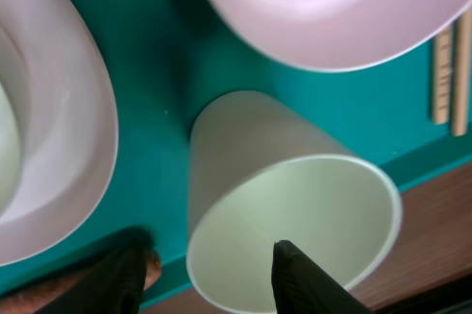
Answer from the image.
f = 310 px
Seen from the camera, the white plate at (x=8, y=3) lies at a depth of 12.7 cm.
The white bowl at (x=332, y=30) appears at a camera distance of 13.6 cm.
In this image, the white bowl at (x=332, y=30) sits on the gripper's right.
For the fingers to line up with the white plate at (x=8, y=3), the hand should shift 8.2 cm left.
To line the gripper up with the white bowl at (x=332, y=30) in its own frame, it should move 5.4 cm right and 5.6 cm up.
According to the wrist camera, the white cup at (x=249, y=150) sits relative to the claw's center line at 2.1 cm up.
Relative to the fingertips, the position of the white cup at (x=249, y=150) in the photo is higher.
